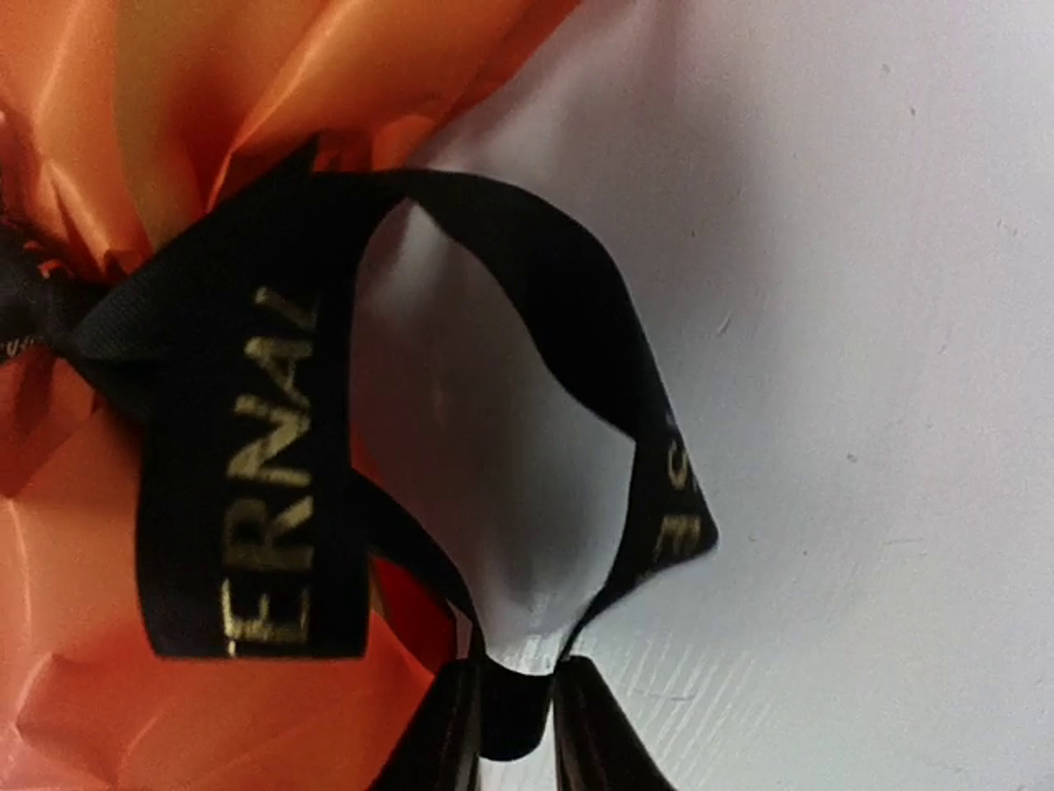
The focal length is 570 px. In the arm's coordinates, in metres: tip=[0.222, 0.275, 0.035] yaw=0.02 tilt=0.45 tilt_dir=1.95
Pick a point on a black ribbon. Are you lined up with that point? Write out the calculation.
Black ribbon: at (221, 345)
Going straight down, the gripper lands at: (551, 598)
Offset right in the picture ≈ -0.038 m
Offset up in the picture ≈ 0.060 m
Picture right, in the arm's axes = (cos(yaw), sin(yaw)) = (cos(0.02), sin(0.02)) = (1.000, 0.020)
Picture up, in the arm's axes = (-sin(yaw), cos(yaw)) = (-0.020, 1.000)
Move = offset right · picture right + offset up · picture up = -0.038 · (1.000, 0.020) + 0.060 · (-0.020, 1.000) = (-0.039, 0.059) m
Goal = tip + move = (0.222, 0.275) + (-0.039, 0.059) = (0.183, 0.334) m
Distance to move = √((-0.039)² + 0.059²) = 0.071 m
Lined up (within 0.02 m)? 0.071 ≥ 0.02, so no
